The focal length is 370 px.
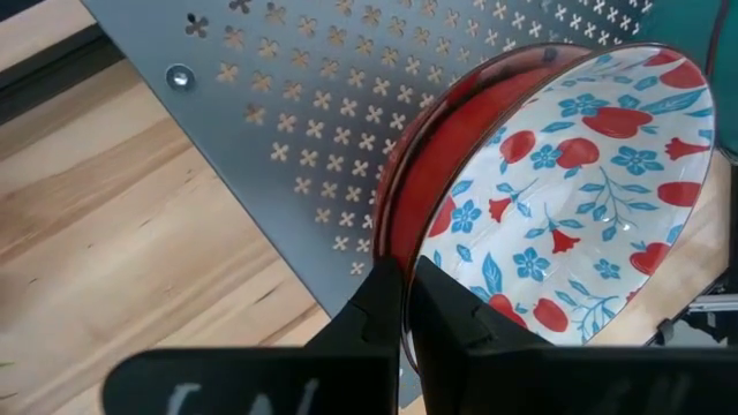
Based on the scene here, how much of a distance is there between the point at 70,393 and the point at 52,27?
261 mm

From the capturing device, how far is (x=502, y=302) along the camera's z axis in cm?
15.5

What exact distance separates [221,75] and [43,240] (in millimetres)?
220

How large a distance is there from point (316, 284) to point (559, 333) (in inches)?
4.04

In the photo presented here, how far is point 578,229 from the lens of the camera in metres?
0.156

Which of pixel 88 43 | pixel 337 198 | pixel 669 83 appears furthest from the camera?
pixel 88 43

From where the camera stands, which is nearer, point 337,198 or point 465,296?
point 465,296

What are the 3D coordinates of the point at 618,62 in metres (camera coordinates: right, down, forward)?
(0.070, -0.042, 0.105)

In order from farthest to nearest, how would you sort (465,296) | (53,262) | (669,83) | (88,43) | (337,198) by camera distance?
(53,262) → (88,43) → (337,198) → (669,83) → (465,296)

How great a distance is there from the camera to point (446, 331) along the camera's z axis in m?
0.067

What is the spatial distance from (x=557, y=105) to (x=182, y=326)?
310 mm

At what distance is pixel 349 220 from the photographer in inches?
6.35

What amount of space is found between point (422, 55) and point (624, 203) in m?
0.100

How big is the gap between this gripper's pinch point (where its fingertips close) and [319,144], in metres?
0.065

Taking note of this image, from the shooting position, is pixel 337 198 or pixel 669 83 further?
pixel 337 198

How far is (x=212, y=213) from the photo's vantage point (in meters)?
0.286

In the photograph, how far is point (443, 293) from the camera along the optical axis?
0.080m

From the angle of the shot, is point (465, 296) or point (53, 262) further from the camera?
point (53, 262)

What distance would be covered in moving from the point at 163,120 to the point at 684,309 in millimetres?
850

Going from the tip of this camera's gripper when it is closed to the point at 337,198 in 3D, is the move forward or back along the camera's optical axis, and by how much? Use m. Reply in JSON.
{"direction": "forward", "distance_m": 0.046}

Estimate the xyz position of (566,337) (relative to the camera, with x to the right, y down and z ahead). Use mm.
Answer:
(78, 51, 149)

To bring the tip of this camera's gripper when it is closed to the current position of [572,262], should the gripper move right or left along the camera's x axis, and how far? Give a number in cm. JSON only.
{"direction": "right", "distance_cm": 7.4}

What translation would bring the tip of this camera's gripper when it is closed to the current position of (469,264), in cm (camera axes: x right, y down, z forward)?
(3.0, 0.3, 4.2)

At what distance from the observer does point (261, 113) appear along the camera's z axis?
0.133 m

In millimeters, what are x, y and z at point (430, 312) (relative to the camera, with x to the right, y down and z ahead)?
(12, 21, 78)

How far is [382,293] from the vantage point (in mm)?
79

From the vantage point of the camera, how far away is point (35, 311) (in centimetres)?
25.9
